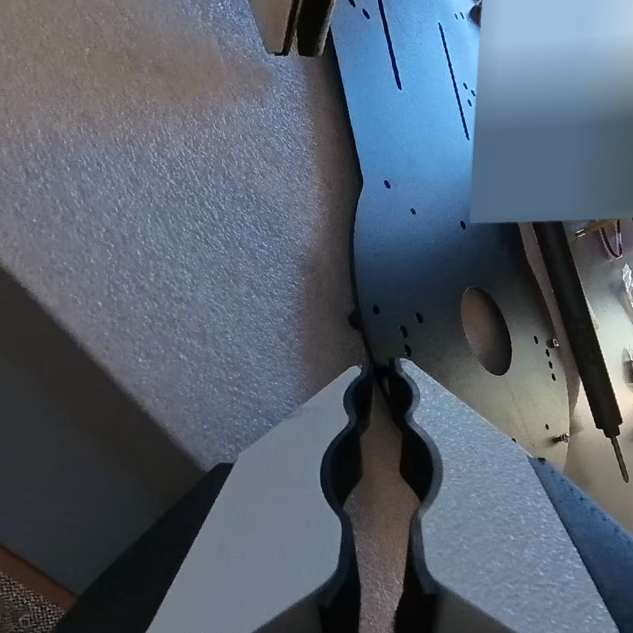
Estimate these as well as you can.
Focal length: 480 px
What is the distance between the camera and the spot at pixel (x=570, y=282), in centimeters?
28.0 centimeters
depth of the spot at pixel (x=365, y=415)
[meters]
0.124 meters
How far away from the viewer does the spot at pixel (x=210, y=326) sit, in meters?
0.129 meters
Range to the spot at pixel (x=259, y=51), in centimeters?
17.8 centimeters
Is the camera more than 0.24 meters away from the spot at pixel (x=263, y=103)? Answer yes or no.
no
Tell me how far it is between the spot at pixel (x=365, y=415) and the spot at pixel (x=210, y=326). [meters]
0.045 meters
